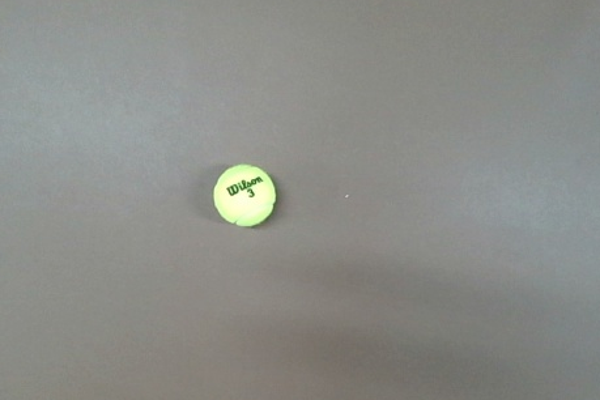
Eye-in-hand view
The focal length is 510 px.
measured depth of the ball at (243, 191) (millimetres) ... 543
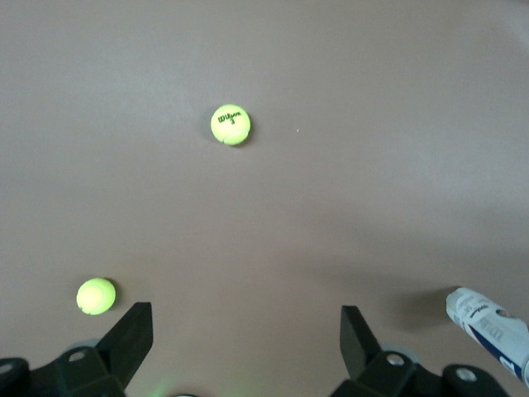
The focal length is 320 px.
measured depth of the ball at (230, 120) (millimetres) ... 538
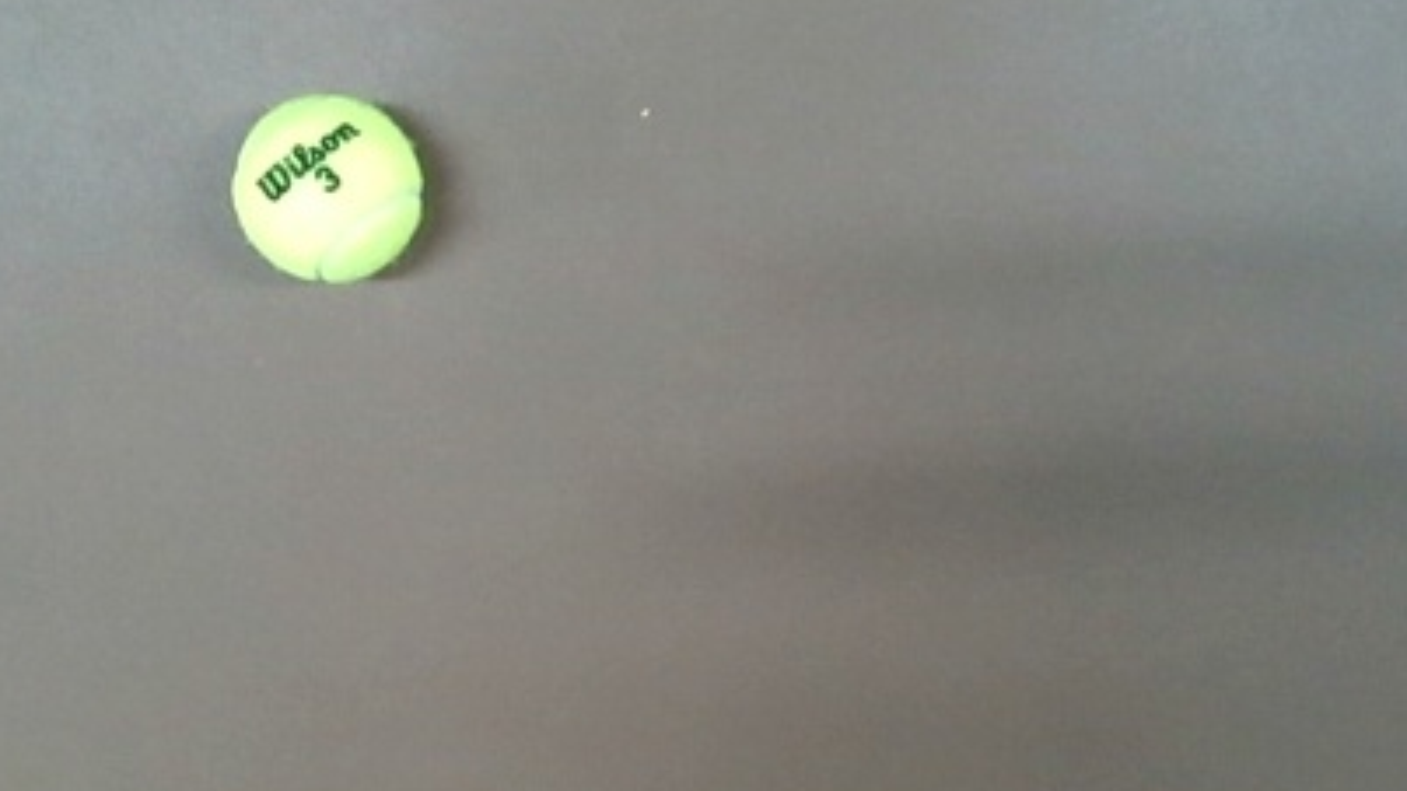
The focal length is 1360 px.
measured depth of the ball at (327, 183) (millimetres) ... 474
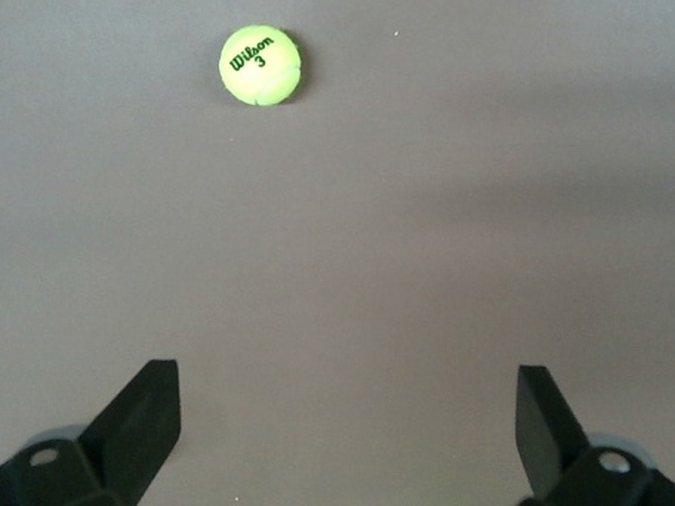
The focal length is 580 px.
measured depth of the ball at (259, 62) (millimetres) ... 468
